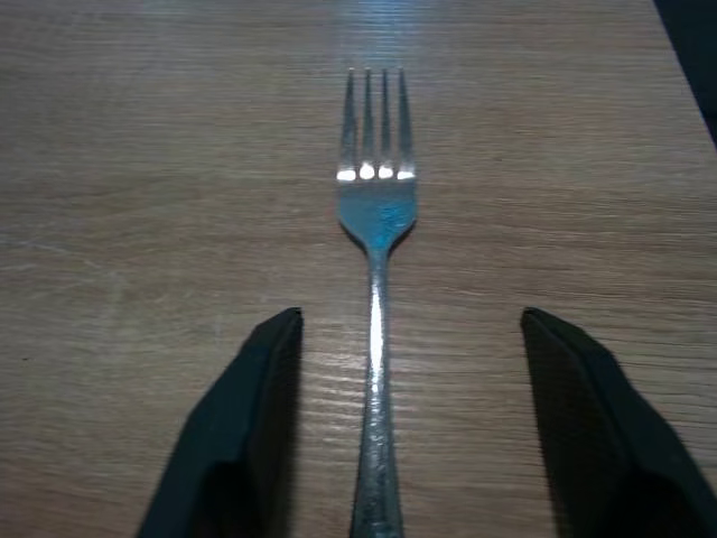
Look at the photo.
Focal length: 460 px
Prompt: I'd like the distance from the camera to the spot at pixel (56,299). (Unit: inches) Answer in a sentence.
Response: The spot at pixel (56,299) sits 4.4in from the camera.

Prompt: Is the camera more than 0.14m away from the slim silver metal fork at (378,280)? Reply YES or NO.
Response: NO

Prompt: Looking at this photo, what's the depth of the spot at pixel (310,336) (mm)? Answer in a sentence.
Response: From the viewpoint of this photo, the spot at pixel (310,336) is 105mm away.

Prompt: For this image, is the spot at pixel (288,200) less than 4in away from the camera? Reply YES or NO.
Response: NO

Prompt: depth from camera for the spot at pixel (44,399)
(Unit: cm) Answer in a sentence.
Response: The estimated depth of the spot at pixel (44,399) from the camera is 9.9cm.

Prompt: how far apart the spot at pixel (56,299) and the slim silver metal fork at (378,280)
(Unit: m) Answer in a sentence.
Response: The actual distance between the spot at pixel (56,299) and the slim silver metal fork at (378,280) is close to 0.079m.

